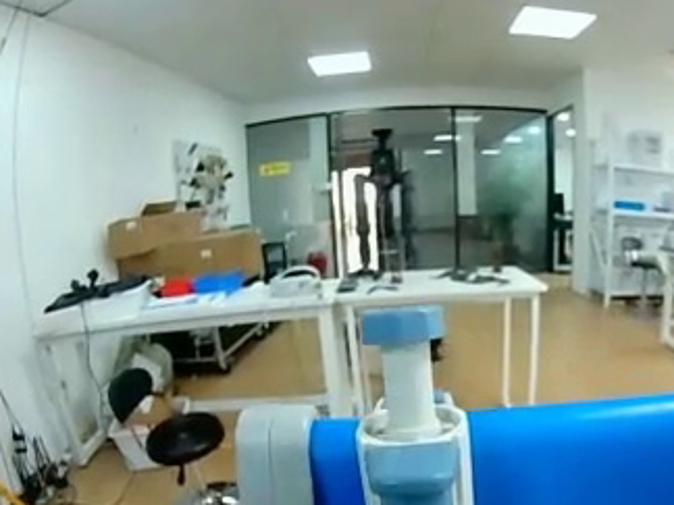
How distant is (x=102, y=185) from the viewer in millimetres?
2888

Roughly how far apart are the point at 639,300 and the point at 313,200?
4.110 metres

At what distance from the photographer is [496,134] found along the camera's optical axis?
5.396m

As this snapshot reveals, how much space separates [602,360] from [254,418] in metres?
3.015

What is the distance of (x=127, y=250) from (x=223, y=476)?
174.0 centimetres

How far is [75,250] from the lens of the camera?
100.65 inches

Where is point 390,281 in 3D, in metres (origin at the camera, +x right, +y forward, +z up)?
(0.218, 1.816, -0.121)

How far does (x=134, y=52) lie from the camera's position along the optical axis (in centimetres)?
320.2

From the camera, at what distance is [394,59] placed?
443.4 centimetres

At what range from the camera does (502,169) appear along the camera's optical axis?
5.435m

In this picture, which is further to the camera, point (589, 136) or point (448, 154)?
point (448, 154)

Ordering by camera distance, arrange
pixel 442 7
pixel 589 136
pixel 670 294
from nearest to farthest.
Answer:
pixel 670 294 < pixel 442 7 < pixel 589 136

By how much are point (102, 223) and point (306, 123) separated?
136.62 inches

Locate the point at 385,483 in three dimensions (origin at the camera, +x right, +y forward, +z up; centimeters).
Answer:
(0.8, 7.5, -4.3)

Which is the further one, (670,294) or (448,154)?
(448,154)

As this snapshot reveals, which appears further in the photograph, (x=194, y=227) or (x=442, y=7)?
(x=194, y=227)

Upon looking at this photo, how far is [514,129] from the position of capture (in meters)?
5.342

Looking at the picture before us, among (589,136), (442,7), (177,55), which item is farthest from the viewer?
(589,136)

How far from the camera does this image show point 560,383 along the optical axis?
224.9cm

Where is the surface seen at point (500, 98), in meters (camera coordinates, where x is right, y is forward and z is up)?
(1.972, 5.296, 2.114)

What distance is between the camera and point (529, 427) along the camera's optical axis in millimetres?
105

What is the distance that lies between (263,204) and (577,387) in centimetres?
469.5

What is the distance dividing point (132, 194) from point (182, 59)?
1.389 m
